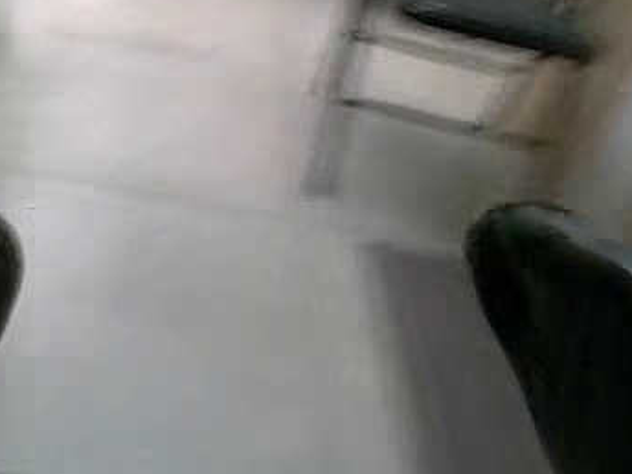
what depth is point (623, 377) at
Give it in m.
around 0.08 meters

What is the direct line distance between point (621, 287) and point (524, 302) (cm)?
around 2 centimeters

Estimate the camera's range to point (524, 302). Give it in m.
around 0.09 meters

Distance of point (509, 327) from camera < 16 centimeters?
yes

